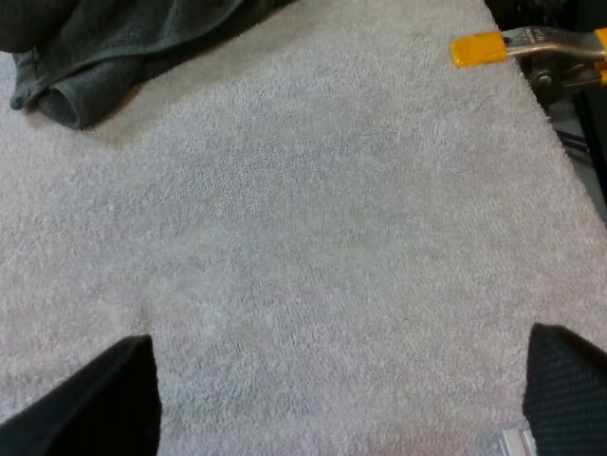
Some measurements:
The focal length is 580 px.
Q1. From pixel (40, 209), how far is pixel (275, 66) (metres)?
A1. 0.159

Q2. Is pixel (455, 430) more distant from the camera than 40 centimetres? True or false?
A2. False

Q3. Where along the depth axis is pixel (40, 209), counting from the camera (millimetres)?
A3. 324

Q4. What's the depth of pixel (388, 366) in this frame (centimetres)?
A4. 24.6

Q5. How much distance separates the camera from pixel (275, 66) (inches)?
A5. 13.9

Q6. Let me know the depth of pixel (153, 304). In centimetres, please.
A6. 28.2

